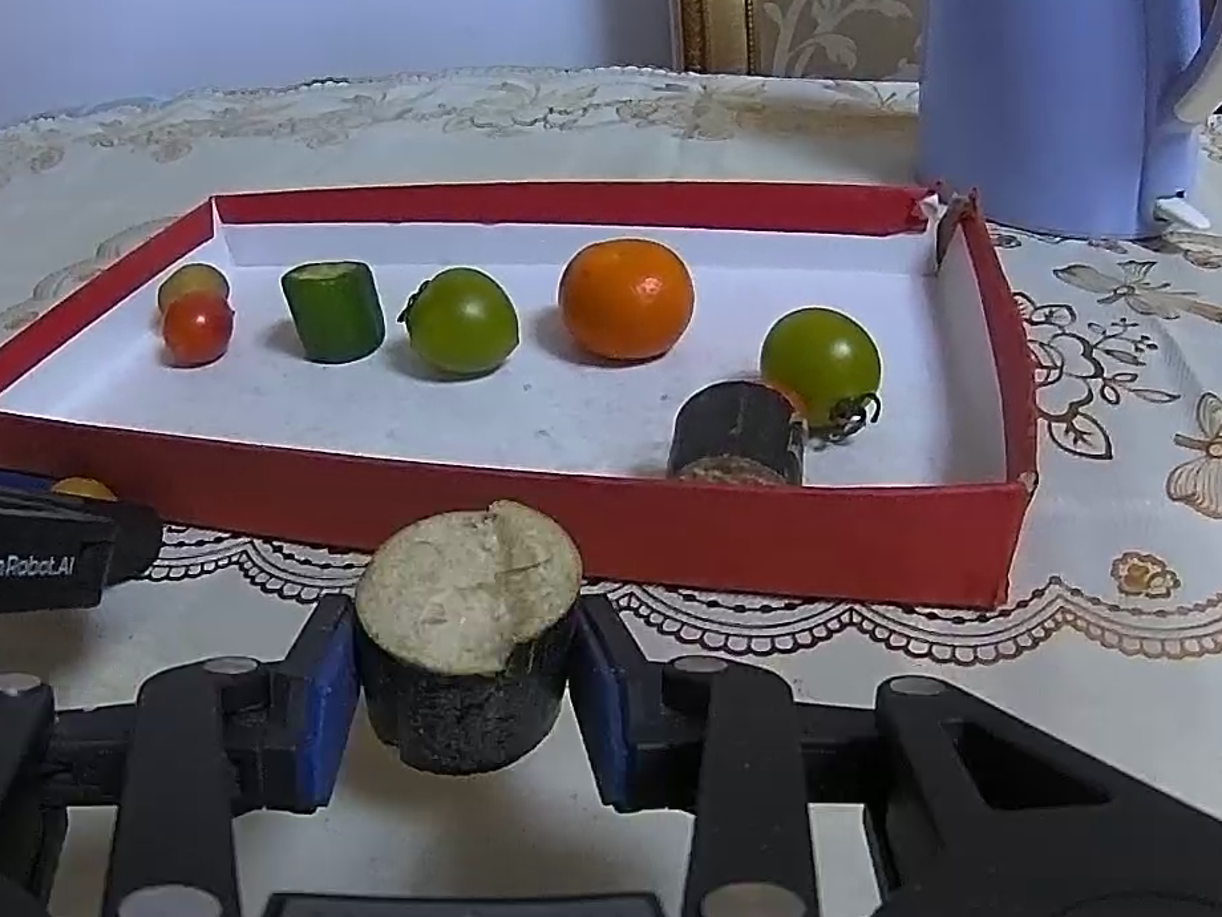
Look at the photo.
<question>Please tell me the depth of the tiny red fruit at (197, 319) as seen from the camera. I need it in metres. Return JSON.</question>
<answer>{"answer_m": 0.350}</answer>
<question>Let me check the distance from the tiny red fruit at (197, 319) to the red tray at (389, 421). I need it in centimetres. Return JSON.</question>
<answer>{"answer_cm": 9.2}</answer>
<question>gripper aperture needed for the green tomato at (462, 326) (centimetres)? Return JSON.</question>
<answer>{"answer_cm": 3.6}</answer>
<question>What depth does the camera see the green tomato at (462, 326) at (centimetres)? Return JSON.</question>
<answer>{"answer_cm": 31.2}</answer>
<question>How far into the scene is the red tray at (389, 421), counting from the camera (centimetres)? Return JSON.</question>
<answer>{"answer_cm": 30.7}</answer>
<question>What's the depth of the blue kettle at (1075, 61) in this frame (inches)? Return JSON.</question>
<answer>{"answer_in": 13.6}</answer>
